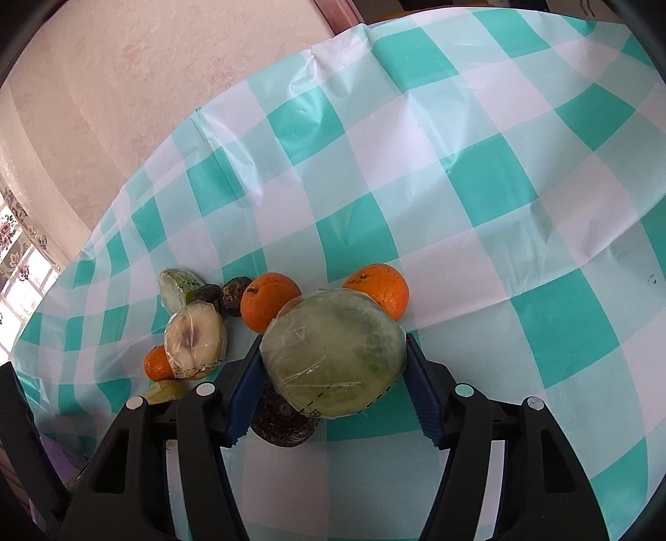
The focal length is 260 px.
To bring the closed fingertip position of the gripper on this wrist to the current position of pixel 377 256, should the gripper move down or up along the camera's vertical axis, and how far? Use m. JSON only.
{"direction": "up", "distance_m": 0.050}

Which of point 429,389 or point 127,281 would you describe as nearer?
point 429,389

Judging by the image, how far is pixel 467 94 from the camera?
0.14 metres

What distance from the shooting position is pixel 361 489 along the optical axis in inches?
3.57

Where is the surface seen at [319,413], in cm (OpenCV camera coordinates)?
(-0.6, 5.4, 9.0)

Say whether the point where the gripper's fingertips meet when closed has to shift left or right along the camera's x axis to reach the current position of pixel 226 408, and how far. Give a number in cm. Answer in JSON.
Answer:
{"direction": "left", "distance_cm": 3.6}

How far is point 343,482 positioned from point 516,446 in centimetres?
8.5

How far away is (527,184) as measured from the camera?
132 millimetres

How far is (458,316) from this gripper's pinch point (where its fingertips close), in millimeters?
69

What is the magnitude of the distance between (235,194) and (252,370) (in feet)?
0.62

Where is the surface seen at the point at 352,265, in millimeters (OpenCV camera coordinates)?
(13, -8, 189)

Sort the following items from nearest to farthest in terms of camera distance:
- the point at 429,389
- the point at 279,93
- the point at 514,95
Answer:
the point at 429,389 → the point at 514,95 → the point at 279,93

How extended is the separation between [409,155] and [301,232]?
109 millimetres

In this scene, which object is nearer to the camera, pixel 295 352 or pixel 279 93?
pixel 295 352

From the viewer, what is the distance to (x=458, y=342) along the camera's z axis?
0.12 meters

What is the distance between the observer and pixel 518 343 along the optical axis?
0.336 ft

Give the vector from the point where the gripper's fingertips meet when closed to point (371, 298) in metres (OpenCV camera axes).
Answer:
(0.018, -0.025, 0.000)

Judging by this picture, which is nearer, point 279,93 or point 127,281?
point 279,93

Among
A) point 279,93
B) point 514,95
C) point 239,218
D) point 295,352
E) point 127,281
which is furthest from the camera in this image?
point 127,281

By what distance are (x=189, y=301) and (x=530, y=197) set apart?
0.958ft

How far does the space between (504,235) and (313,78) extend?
19.5 cm

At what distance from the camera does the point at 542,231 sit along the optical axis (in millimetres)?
124

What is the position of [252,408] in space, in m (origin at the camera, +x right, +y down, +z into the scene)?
(-0.031, 0.050, 0.084)

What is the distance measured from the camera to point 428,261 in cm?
16.0

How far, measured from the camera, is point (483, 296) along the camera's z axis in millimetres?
128

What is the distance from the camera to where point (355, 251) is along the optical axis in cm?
19.2

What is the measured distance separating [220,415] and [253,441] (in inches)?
3.45
